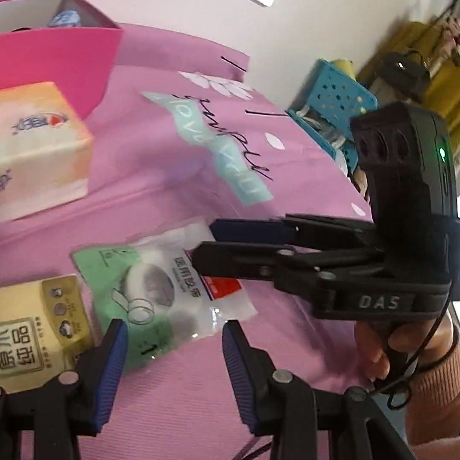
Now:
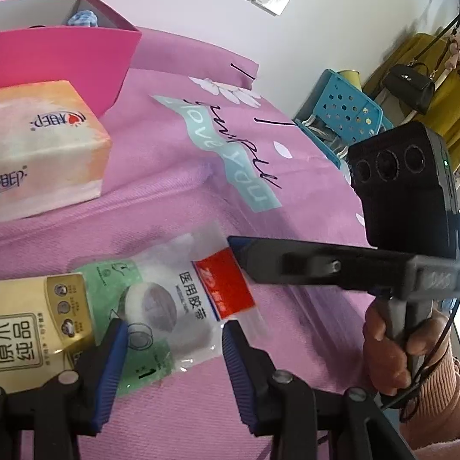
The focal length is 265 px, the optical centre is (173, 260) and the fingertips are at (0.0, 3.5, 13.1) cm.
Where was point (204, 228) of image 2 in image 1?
[194, 222]
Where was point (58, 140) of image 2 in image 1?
[40, 143]
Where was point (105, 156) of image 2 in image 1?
[89, 156]
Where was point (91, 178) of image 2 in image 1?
[76, 178]
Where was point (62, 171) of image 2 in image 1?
[47, 172]
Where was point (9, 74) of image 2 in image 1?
out of view
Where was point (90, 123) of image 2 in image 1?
[72, 124]
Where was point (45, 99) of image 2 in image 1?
[28, 103]
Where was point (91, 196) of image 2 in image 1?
[78, 196]
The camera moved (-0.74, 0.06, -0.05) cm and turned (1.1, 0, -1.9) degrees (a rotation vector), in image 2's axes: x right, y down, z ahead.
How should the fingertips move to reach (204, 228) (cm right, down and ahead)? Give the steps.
Match in image 1: (194, 222)
Lens distortion: too large to triangulate
Depth ≈ 17.7 cm
Right of the camera = (x − centre x) × depth ÷ focal length = (204 − 173) × 17.7 ÷ 265 = 2.1 cm
Down from the camera = (y − centre y) × depth ÷ focal length = (228 − 260) × 17.7 ÷ 265 = -2.1 cm
Offset = (right, down, depth) − fingertips = (2.1, -2.1, 17.7) − (0.0, 3.5, 13.1) = (2.1, -5.6, 4.6) cm
Would the fingertips close on that exact spot? no
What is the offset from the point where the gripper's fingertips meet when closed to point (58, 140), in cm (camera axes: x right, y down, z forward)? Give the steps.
Match in image 1: (40, 143)
Lens distortion: too large to triangulate
Depth ≈ 11.2 cm
Right of the camera ≈ -5.7 cm
Down from the camera ≈ -5.9 cm
Offset = (right, down, depth) − fingertips = (-5.7, -5.9, 11.2) − (0.0, 3.5, 13.1) = (-5.7, -9.4, -1.9) cm
Would the fingertips close on that exact spot? no
